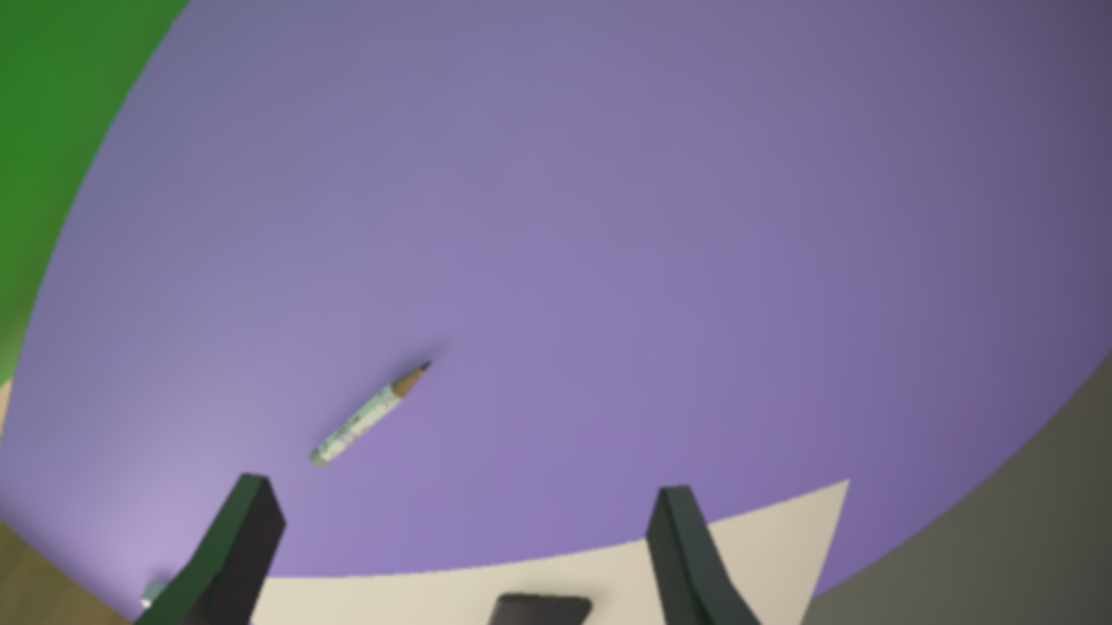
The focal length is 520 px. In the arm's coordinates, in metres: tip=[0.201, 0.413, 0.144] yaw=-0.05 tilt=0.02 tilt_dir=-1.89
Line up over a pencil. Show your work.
Pencil: at (366, 417)
Where the gripper would land: (481, 302)
Error right in the image ~ -0.054 m
Error up in the image ~ -0.057 m
Image right, in the arm's axes = (cos(yaw), sin(yaw)) = (cos(-0.05), sin(-0.05)) = (0.999, -0.050)
Image up, in the arm's axes = (-sin(yaw), cos(yaw)) = (0.050, 0.999)
Move = error right * image right + error up * image up = -0.054 * (0.999, -0.050) + (-0.057) * (0.050, 0.999) = (-0.057, -0.054) m
Target = tip + move = (0.201, 0.413) + (-0.057, -0.054) = (0.144, 0.359) m
Distance to move = sqrt((-0.057)**2 + (-0.054)**2) = 0.079 m
Lined up already (within 0.02 m)? 0.079 >= 0.02, so no
